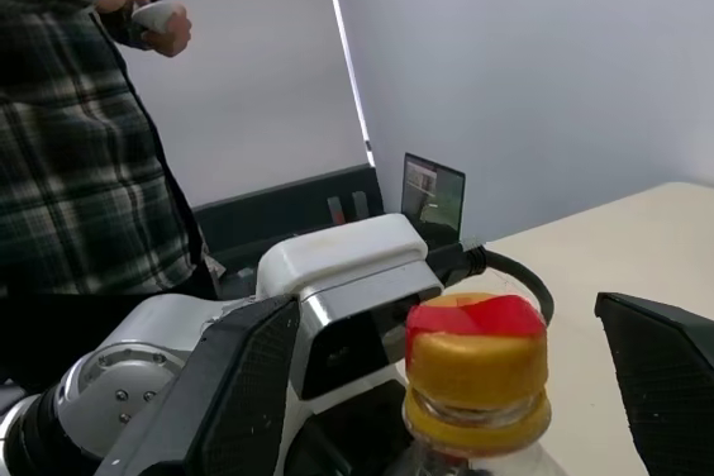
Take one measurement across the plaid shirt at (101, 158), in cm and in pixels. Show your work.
Real size ≈ 41.0 cm
Edge pixels: (101, 17), (101, 293)
Size in pixels = 293 − 17 = 276 px
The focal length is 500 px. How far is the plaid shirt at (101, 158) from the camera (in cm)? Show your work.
Depth = focal length × real size / size in pixels = 500 × 41.0 / 276 = 74.3 cm
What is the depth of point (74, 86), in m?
0.67
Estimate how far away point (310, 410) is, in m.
0.16
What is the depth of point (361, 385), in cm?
16.0
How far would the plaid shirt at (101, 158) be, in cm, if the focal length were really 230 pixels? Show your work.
Depth = focal length × real size / size in pixels = 230 × 41.0 / 276 = 34.2 cm
